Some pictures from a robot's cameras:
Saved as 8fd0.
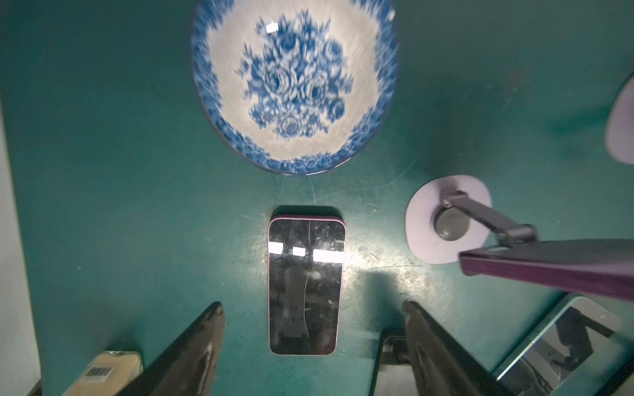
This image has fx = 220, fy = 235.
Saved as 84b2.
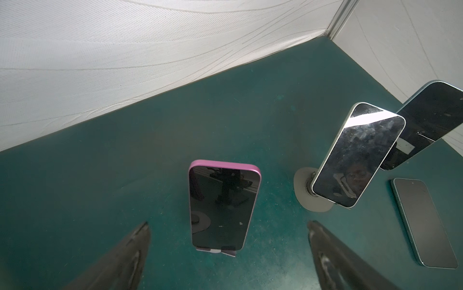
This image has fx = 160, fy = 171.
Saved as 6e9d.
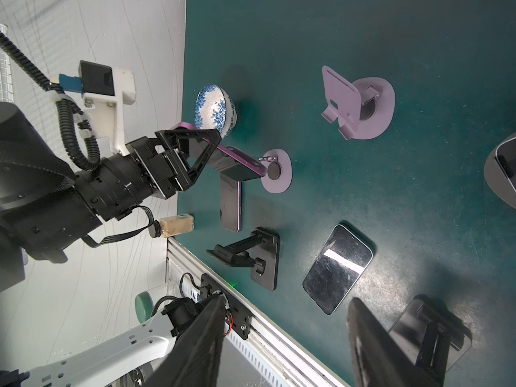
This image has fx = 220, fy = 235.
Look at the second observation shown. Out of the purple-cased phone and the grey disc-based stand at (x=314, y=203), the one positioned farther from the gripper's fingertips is the grey disc-based stand.
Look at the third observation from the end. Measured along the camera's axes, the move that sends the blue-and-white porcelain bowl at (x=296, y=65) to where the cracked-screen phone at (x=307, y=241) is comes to 1 cm to the right, 13 cm down and 4 cm forward.
